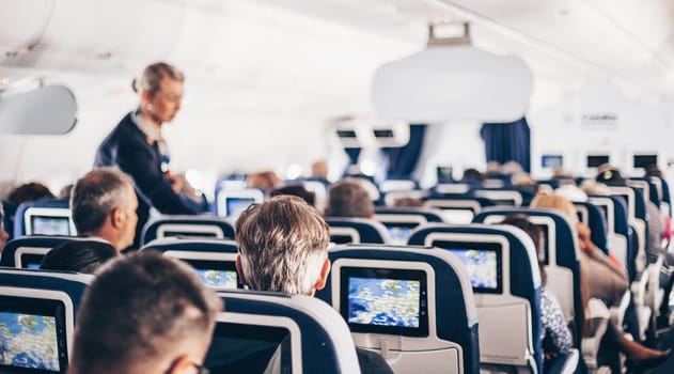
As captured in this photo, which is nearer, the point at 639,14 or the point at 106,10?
the point at 106,10

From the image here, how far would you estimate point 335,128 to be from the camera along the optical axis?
16891 millimetres

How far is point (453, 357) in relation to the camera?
9.26 feet

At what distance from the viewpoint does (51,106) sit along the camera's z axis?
376 cm

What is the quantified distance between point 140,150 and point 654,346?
3.97m

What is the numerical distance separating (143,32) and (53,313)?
4.61m

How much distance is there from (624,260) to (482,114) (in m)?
1.70

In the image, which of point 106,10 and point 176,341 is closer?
point 176,341

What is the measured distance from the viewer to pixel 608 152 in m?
17.2

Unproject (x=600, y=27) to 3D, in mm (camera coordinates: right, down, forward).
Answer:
(2515, -1522, 8141)

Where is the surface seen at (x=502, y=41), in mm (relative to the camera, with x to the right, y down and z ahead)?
(1884, -1659, 9719)

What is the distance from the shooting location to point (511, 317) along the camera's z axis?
3533 mm

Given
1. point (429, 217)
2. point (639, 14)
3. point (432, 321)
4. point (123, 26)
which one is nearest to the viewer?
point (432, 321)

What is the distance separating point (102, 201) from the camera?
3.50m

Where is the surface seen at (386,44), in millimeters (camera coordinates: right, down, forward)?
(604, -1753, 10500)

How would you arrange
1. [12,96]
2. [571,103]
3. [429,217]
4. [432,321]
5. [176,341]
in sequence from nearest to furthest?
[176,341] → [432,321] → [12,96] → [429,217] → [571,103]

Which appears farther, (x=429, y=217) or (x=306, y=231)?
(x=429, y=217)

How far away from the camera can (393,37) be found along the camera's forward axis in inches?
389

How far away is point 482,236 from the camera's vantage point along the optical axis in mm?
3564

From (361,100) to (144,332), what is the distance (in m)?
12.5

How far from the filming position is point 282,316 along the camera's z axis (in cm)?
165

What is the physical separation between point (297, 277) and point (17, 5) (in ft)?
11.6

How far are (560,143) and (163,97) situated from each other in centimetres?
1403
